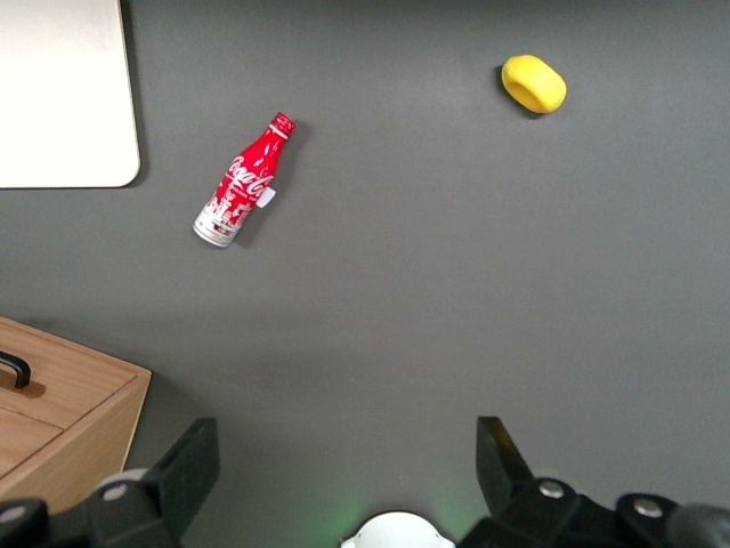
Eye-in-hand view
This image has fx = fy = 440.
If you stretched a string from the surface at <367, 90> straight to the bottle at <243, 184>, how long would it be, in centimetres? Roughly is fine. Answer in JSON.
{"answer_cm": 20}

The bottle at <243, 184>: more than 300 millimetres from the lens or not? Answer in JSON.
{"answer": true}

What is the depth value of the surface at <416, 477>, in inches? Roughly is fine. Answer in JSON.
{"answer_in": 27}

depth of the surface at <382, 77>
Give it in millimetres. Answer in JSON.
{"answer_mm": 565}

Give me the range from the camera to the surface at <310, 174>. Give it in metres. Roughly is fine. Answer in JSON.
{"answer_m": 0.59}

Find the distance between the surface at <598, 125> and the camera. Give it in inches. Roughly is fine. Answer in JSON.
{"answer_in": 23}

